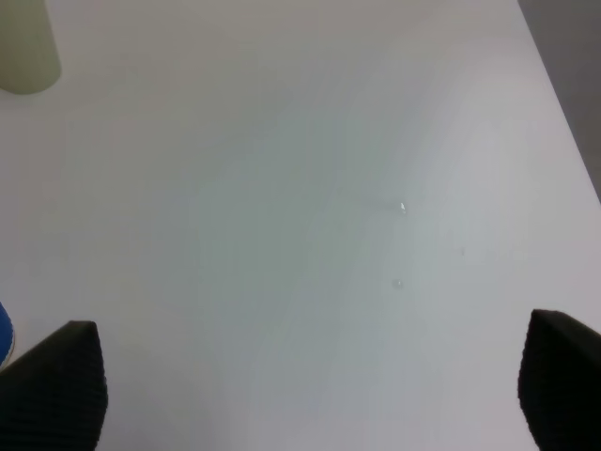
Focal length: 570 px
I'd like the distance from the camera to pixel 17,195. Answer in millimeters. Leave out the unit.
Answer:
406
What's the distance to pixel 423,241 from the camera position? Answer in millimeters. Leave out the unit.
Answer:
424
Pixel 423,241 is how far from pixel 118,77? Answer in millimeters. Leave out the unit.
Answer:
291
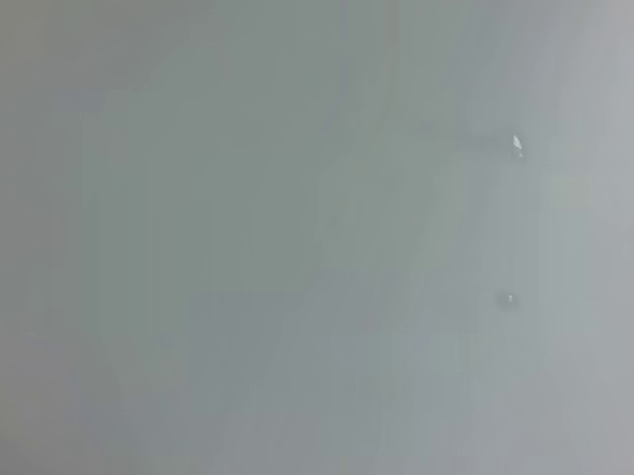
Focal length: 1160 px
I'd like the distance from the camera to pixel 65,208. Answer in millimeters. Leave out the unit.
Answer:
401
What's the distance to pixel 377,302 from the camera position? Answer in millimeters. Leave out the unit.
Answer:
394
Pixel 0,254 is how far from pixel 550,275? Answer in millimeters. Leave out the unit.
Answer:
188
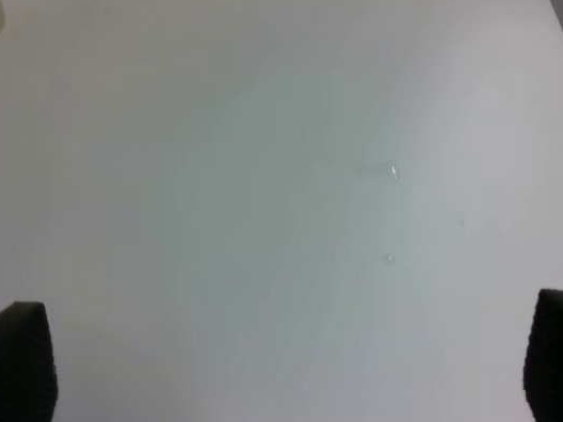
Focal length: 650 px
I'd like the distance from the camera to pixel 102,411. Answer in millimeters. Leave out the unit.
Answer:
328
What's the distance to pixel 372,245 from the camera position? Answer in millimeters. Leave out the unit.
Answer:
405
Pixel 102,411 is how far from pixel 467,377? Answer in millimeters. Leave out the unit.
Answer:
193
